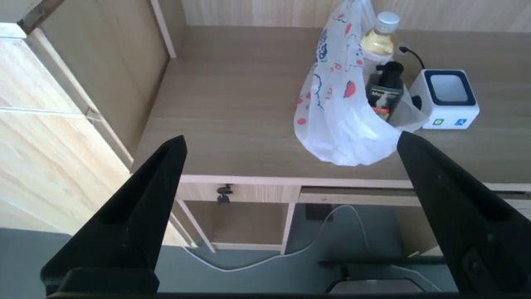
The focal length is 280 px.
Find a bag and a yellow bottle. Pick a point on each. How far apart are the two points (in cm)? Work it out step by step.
Bag: at (342, 132), depth ≈ 44.8 cm
Yellow bottle: at (380, 40), depth ≈ 48.1 cm
Gap in the image plane ≈ 18.2 cm
Depth gap = 48.1 - 44.8 = 3.3 cm
Distance = sqrt(gap in the image plane^2 + depth gap^2) = sqrt(18.2^2 + 3.3^2) = 18.5 cm
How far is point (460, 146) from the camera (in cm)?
53.0
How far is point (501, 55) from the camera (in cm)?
69.1
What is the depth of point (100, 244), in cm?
7.5
